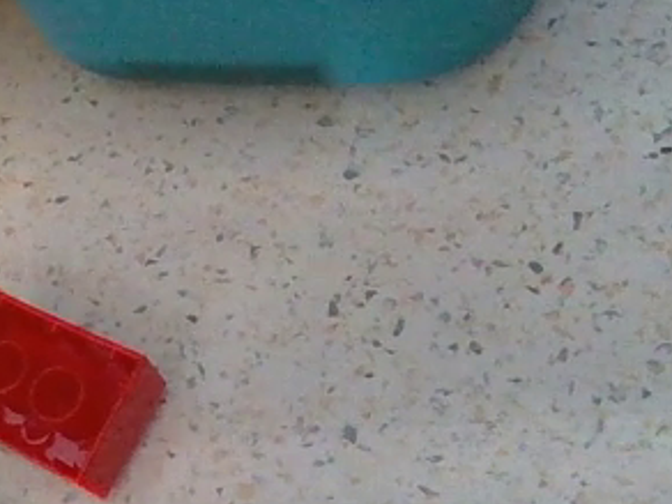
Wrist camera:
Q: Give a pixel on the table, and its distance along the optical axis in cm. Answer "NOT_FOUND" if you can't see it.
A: (564, 371), 20.9 centimeters
